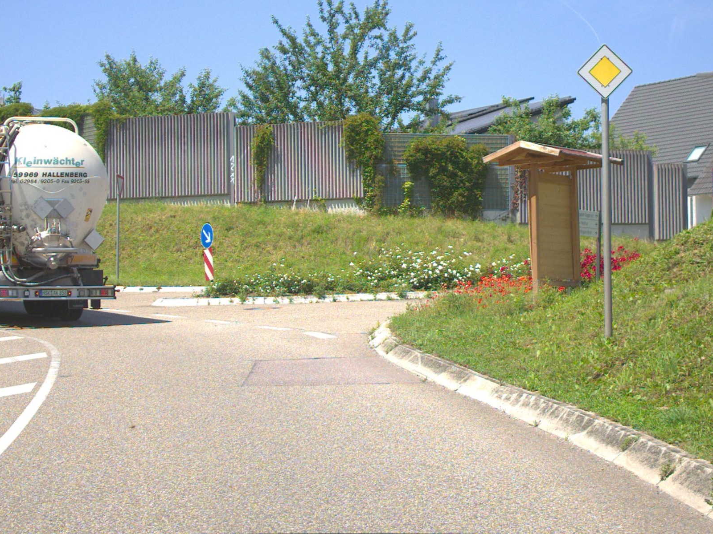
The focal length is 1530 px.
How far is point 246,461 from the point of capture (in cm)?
1060

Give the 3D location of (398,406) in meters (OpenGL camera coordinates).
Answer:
(0.38, -1.25, -13.80)

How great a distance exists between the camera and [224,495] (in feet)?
29.7

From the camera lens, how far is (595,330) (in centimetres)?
1786

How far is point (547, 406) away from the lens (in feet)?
41.3

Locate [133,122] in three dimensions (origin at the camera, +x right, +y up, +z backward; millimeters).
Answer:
(-7998, 5160, -54867)

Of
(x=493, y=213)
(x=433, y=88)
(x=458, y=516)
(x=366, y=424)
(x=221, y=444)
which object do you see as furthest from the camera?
(x=433, y=88)

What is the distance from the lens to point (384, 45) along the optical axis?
58.7 meters

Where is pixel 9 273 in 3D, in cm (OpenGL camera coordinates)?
(-627, -11, -2757)

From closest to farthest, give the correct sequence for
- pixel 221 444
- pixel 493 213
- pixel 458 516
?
pixel 458 516 < pixel 221 444 < pixel 493 213

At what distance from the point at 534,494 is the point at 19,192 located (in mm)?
19476

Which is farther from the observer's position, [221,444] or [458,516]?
[221,444]

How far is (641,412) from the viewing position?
11001 mm

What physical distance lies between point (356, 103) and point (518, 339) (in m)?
40.6

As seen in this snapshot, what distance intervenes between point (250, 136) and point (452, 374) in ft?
126

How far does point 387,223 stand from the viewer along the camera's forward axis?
5095cm

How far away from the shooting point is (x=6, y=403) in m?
14.5

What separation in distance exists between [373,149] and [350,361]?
111 ft

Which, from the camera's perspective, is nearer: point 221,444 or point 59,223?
point 221,444

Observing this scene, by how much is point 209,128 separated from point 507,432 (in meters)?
43.1

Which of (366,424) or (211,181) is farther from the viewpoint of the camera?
(211,181)

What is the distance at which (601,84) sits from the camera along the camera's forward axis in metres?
15.6

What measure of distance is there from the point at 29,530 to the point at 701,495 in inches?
144
